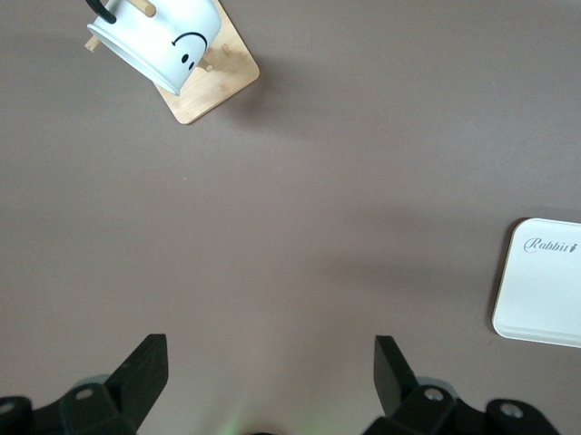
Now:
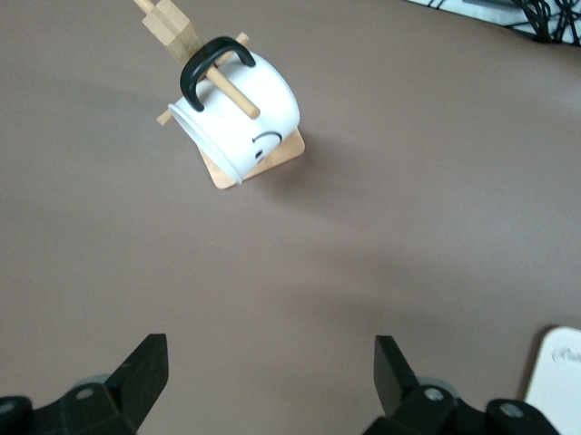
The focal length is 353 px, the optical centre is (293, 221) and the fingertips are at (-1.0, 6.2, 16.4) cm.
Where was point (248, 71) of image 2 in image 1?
out of view
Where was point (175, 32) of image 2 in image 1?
out of view
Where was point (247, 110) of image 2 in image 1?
[142, 7]
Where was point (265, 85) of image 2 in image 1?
out of view
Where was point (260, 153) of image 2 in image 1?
[186, 57]
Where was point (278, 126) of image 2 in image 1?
[194, 25]
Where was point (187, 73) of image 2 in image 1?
out of view
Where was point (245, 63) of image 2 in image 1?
out of view
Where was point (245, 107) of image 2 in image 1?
[140, 5]
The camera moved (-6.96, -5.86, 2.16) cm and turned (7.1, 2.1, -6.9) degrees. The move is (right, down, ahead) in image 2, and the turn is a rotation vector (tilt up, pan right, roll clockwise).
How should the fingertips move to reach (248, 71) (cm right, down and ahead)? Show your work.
Same point in image 1: out of view, so can't triangulate
Depth ≈ 29.0 cm
Right of the camera ≈ -3.7 cm
Down from the camera ≈ -12.5 cm
Offset = (right, down, depth) - fingertips = (-3.7, -12.5, 29.0) - (-1.0, 6.2, 16.4) = (-2.7, -18.7, 12.6) cm
Between the fingers? no
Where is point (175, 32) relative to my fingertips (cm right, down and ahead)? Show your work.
Same point in image 1: out of view, so can't triangulate
Depth ≈ 24.1 cm
Right of the camera ≈ -8.1 cm
Down from the camera ≈ -13.1 cm
Offset = (right, down, depth) - fingertips = (-8.1, -13.1, 24.1) - (-1.0, 6.2, 16.4) = (-7.1, -19.3, 7.7) cm
Between the fingers? no
